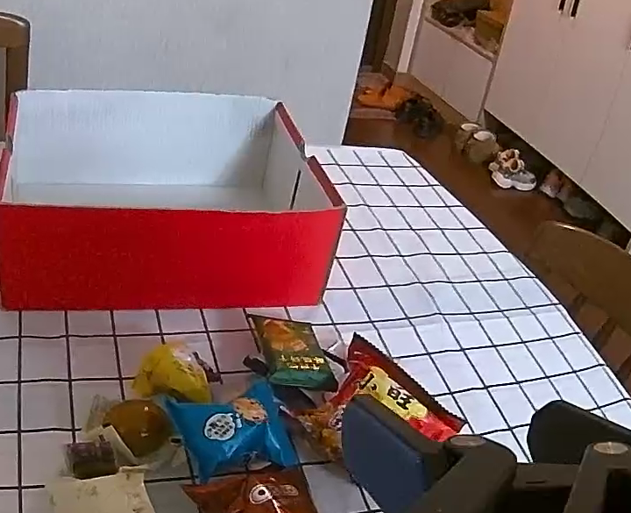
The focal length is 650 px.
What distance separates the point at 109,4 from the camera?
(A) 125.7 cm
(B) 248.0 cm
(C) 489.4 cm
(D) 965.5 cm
A
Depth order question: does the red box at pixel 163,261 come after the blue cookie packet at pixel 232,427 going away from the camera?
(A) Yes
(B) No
A
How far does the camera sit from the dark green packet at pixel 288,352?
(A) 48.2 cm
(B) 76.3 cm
A
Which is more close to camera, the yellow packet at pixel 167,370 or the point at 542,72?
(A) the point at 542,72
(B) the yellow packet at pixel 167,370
B
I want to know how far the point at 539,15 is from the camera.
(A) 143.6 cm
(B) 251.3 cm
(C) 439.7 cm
B
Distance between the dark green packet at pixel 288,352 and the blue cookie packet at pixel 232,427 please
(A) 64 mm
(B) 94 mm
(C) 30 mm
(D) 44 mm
B
